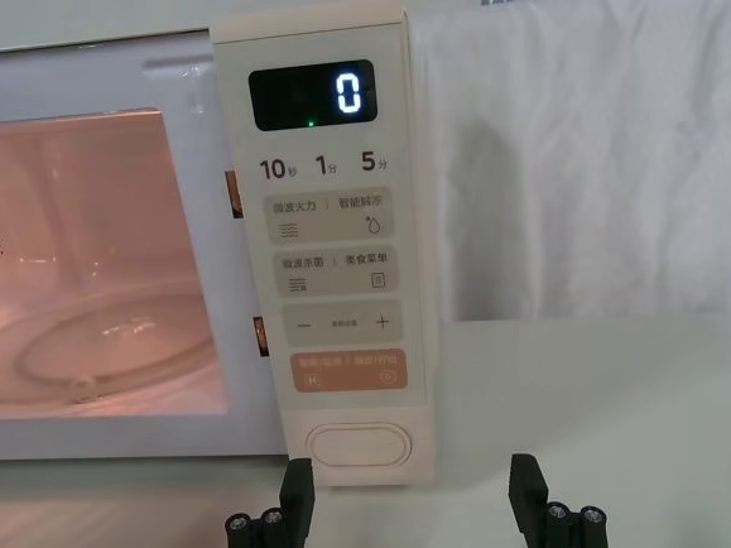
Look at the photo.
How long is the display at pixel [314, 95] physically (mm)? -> 53mm
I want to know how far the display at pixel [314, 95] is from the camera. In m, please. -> 0.206m
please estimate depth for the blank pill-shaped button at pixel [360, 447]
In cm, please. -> 27.1cm
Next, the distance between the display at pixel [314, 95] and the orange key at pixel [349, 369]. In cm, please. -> 12.9cm
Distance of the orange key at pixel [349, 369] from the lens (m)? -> 0.253m
